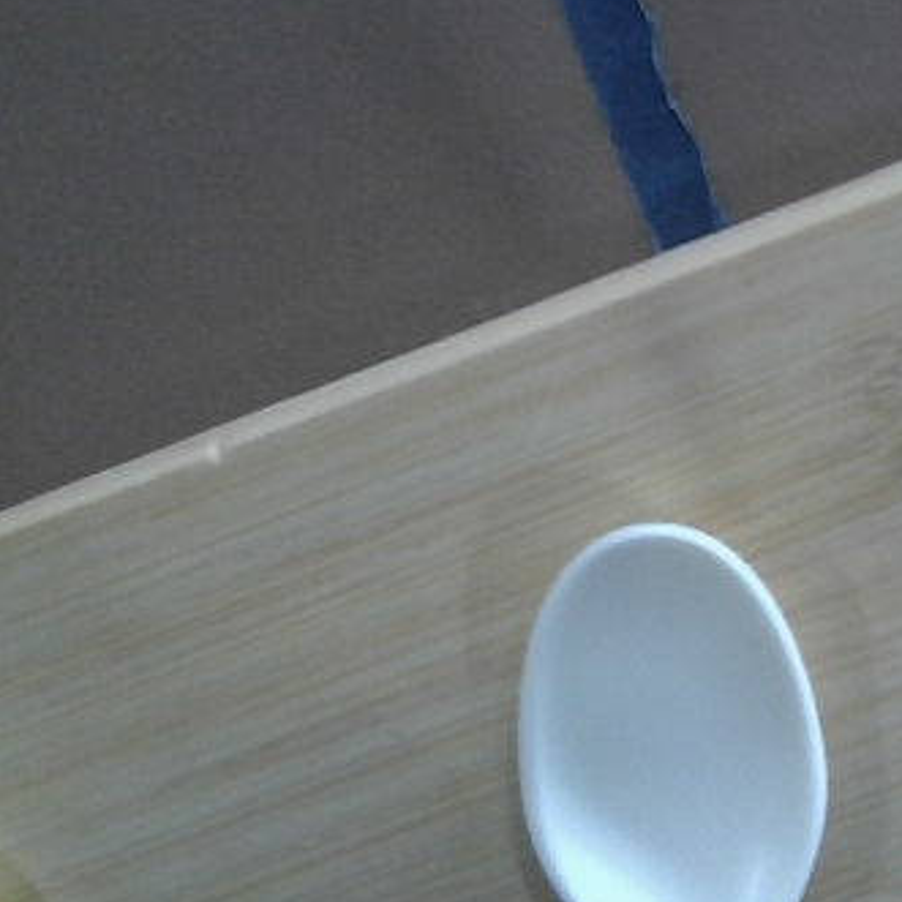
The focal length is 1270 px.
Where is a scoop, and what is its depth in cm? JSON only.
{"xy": [674, 786], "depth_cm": 14.4}
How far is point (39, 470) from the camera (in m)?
0.16
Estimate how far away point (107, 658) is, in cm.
14.6
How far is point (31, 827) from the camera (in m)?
0.15
